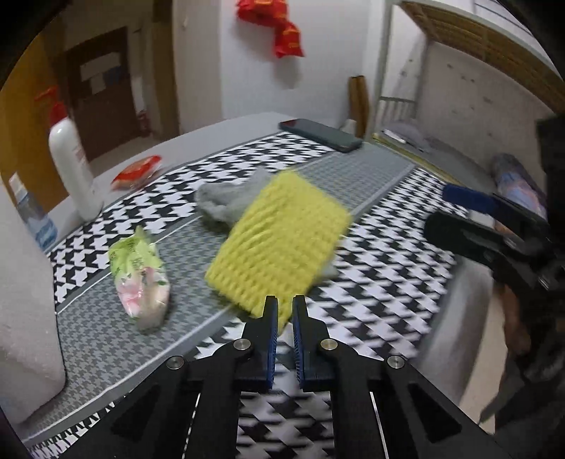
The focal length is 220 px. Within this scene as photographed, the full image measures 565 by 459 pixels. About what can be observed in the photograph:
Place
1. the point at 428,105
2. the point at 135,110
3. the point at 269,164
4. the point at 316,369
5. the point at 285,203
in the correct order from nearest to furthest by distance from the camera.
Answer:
the point at 316,369 < the point at 285,203 < the point at 269,164 < the point at 428,105 < the point at 135,110

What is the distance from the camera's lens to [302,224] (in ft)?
0.523

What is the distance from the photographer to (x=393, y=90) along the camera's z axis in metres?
1.530

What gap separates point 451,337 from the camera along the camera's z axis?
5.13 inches

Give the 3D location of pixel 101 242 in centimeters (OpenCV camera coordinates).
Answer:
(-21.3, -0.4, 18.6)

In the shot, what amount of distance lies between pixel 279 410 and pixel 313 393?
0.93 inches

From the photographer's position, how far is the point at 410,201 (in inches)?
9.90

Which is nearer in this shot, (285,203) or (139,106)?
(285,203)

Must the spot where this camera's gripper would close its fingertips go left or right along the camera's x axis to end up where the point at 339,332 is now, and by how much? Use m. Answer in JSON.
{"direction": "right", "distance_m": 0.039}

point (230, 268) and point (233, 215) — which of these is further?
point (233, 215)

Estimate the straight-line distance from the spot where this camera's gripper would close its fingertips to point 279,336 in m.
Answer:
0.028

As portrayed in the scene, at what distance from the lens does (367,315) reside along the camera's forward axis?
14.9 cm

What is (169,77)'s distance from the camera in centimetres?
165.4

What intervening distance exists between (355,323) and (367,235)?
0.095 metres

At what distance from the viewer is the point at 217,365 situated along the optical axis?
67 mm

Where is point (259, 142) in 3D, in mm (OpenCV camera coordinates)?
(-43, -180, 350)

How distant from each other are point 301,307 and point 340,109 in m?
2.237

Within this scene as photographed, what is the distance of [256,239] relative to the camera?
5.84 inches

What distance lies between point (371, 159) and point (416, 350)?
306 mm

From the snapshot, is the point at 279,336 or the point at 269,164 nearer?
the point at 279,336

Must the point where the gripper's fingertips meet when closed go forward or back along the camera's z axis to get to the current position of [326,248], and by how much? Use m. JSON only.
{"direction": "forward", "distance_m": 0.028}

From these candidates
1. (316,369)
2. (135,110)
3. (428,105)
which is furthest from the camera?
(135,110)

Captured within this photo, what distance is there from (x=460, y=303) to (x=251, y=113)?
146.9 centimetres

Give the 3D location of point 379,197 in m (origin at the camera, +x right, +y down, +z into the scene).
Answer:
(0.120, -0.061, 0.252)

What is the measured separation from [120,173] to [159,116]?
2602 millimetres

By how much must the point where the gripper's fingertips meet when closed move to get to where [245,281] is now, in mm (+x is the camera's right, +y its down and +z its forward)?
(-25, -11, 12)

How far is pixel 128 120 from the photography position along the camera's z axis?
2.337 meters
